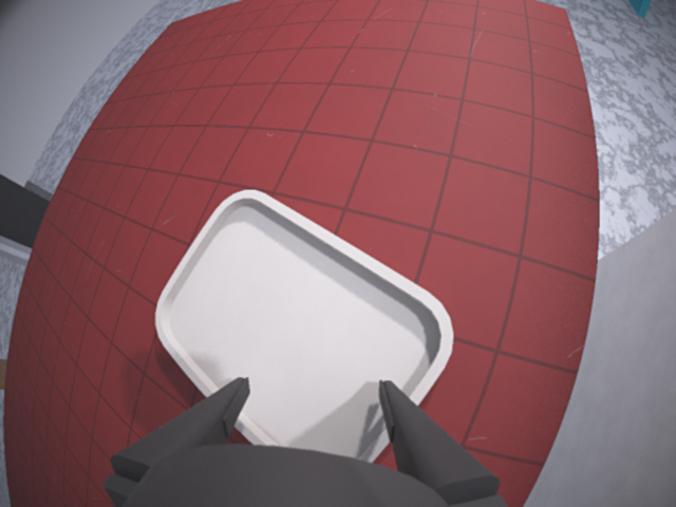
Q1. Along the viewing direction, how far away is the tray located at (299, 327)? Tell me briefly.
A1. The depth is 0.149 m.

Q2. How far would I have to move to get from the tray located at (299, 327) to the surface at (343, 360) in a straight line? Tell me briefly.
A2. Roughly 0.028 m in a straight line.

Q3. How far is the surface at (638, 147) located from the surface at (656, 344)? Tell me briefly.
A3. Estimated: 1.022 m.

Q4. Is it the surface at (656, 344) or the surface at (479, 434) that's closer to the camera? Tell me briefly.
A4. The surface at (479, 434) is the nearer one.

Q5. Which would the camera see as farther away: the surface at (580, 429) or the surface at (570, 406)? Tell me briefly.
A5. The surface at (570, 406) is deeper.

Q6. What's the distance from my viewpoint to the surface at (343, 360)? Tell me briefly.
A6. The camera is 0.139 m from the surface at (343, 360).

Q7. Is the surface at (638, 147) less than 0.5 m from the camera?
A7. No.

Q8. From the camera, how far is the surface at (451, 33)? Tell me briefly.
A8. The camera is 0.192 m from the surface at (451, 33).

